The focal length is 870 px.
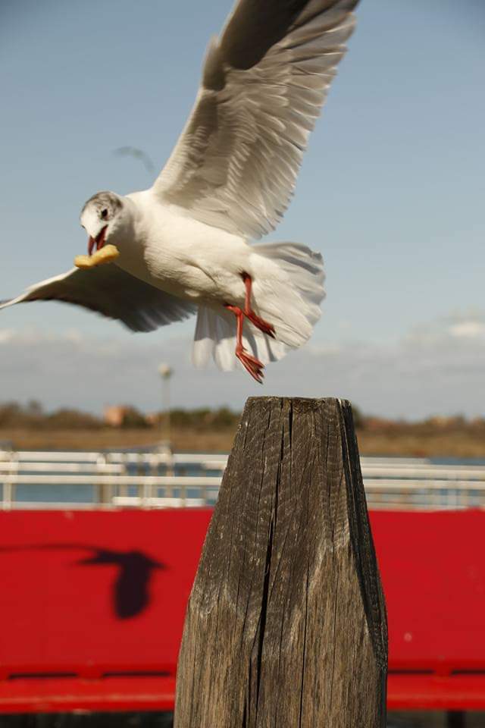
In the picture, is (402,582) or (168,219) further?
(402,582)

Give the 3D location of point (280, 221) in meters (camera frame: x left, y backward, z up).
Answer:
(-0.24, -5.48, 0.90)

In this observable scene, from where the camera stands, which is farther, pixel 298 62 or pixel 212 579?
pixel 298 62

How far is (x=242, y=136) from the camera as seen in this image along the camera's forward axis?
509 cm

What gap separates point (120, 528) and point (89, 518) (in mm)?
293

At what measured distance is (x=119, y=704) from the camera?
5.39 meters

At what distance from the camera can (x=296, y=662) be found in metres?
1.92

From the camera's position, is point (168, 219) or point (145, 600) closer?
point (168, 219)

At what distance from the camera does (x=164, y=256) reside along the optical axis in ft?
16.7

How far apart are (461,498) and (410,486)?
0.99 meters

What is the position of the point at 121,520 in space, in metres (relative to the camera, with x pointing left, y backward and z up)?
(0.98, -7.11, -1.28)

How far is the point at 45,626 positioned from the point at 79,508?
5.19ft

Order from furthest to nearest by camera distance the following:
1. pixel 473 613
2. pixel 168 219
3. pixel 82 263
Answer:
pixel 473 613 → pixel 168 219 → pixel 82 263

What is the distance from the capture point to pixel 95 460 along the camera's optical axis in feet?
28.4

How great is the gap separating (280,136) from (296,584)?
11.9 feet

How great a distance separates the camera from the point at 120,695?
5.49 m

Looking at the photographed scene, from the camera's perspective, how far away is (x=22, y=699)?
17.7 ft

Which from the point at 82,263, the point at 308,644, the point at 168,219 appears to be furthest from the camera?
the point at 168,219

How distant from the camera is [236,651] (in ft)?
6.40

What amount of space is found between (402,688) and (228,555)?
13.4 ft

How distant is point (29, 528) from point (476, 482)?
13.1ft

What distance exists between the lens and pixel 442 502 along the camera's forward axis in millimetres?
8898

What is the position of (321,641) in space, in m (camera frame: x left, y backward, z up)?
(-0.17, -1.93, -0.61)
